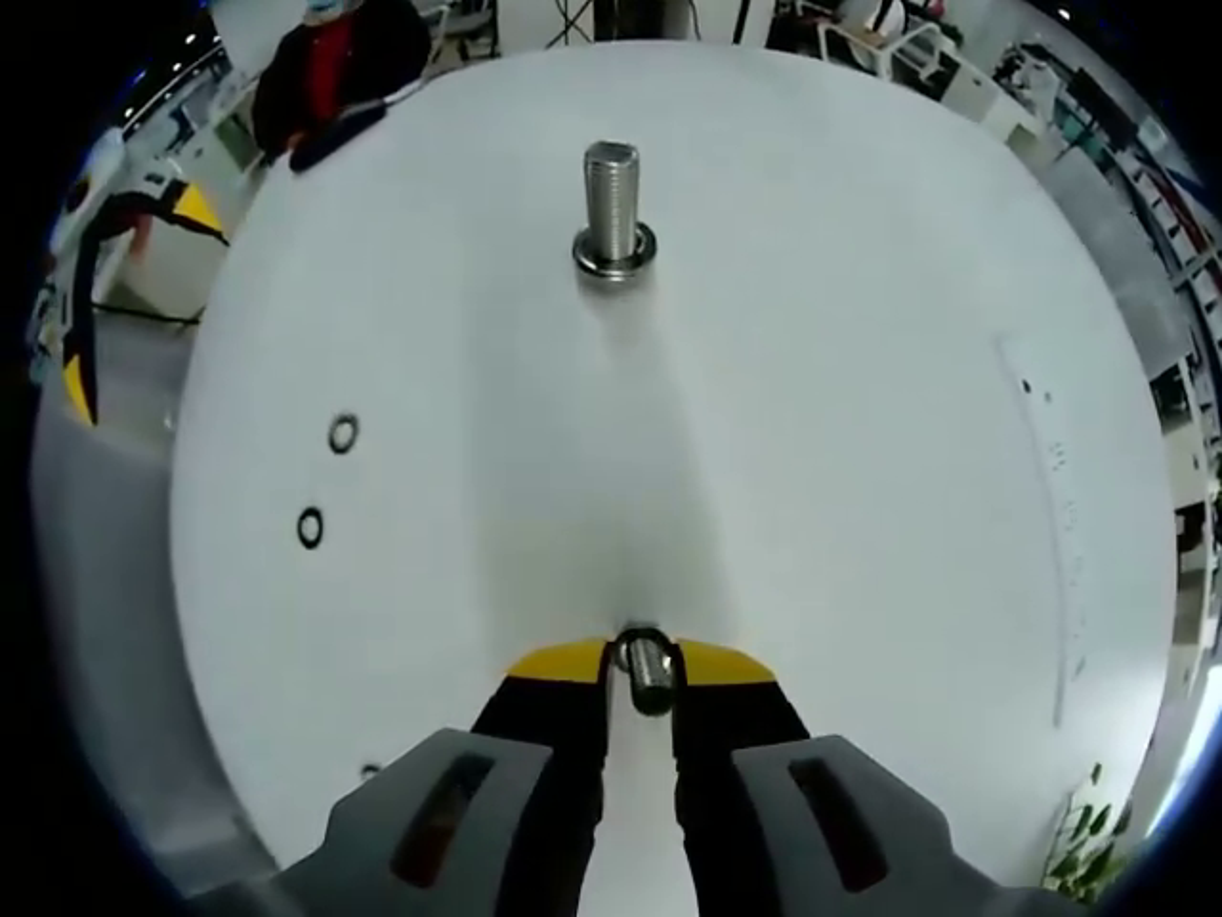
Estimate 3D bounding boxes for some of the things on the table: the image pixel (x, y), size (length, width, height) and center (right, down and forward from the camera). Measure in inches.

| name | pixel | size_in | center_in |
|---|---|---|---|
| silver metal bolt | [613, 245] | [1.3, 0.9, 2.6] | [0.0, -3.4, 5.4] |

